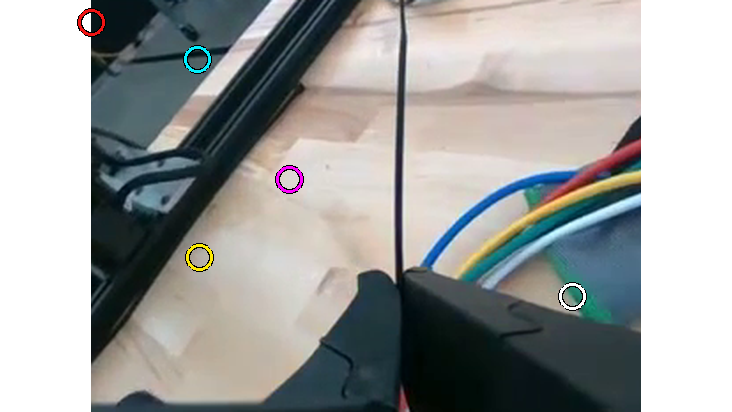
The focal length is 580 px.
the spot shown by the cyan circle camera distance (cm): 329.2
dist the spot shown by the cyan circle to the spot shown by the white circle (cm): 336.1
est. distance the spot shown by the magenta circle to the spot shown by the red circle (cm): 432.8
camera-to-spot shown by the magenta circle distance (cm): 40.9
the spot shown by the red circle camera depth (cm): 404.2
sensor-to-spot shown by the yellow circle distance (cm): 41.1
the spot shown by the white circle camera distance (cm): 23.6
